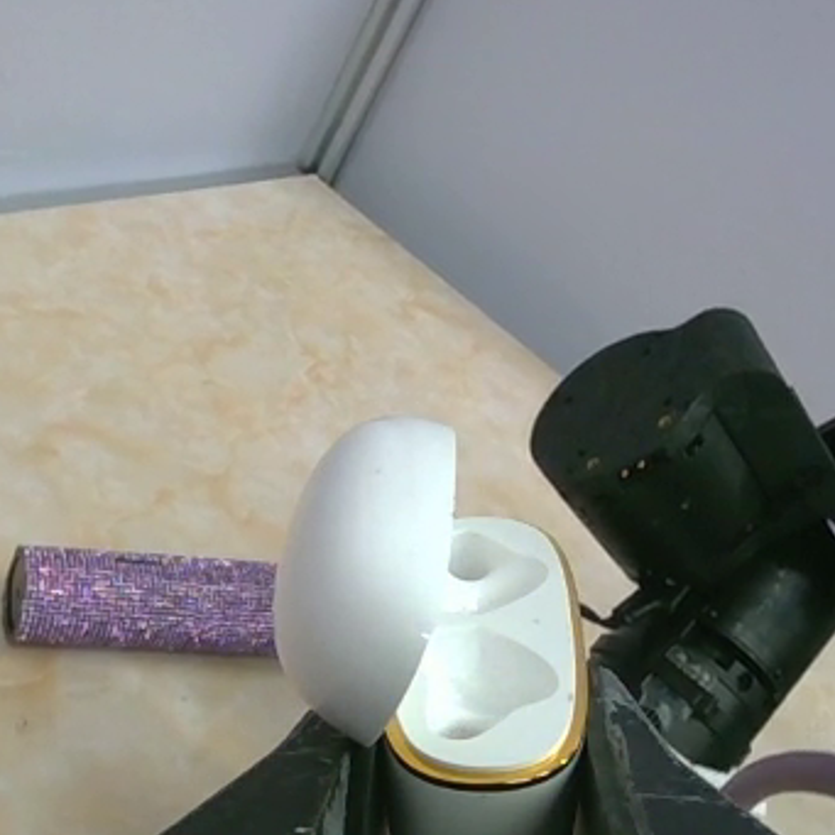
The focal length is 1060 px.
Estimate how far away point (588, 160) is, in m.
0.83
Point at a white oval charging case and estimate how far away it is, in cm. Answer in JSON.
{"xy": [422, 608], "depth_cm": 10.4}
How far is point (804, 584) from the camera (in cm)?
32.3
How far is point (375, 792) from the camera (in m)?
0.12
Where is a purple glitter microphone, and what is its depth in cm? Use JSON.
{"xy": [91, 596], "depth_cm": 39.5}
